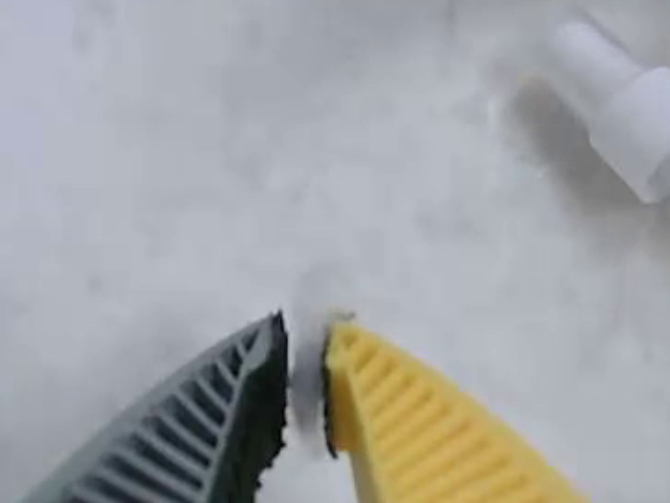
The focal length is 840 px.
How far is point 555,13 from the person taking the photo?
208mm

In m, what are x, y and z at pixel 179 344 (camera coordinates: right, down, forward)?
(-0.035, 0.021, 0.193)

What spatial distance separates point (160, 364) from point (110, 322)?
0.058ft

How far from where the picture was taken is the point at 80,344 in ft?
0.65

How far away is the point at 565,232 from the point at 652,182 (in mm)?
21

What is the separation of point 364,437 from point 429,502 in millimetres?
16

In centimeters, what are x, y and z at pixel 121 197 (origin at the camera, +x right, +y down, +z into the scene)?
(-5.3, -1.3, 20.9)

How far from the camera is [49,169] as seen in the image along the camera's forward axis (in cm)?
22.0

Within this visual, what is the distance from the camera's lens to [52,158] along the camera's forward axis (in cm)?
22.1

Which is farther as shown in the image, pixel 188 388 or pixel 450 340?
pixel 450 340

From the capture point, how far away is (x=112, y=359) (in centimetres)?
19.5

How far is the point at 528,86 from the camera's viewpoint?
20.1cm

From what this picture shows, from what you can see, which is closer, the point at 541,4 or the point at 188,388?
the point at 188,388

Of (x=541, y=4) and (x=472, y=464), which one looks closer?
(x=472, y=464)

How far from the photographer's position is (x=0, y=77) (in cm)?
23.8

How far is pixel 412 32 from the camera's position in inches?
8.43

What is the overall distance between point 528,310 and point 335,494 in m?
0.06

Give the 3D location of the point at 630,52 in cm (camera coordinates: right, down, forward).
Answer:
(7.1, -4.8, 19.9)

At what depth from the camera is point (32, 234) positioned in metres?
0.21

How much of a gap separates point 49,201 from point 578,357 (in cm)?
13.5

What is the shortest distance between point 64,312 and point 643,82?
0.468 ft
